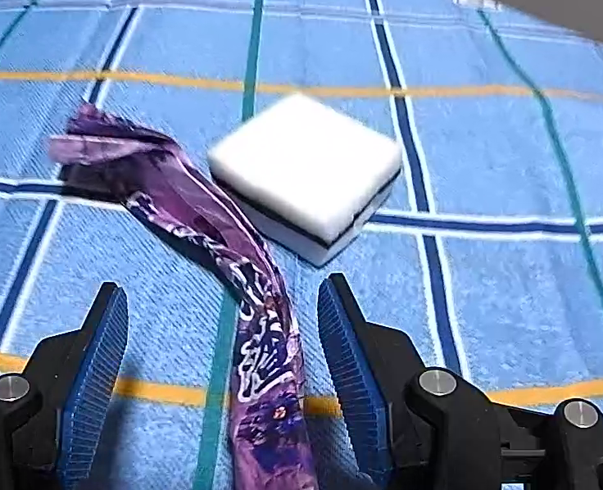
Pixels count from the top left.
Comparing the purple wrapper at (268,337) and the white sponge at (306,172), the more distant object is the white sponge.
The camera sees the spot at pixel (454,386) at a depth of 8.4 centimetres.
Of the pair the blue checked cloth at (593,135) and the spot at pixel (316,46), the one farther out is the spot at pixel (316,46).
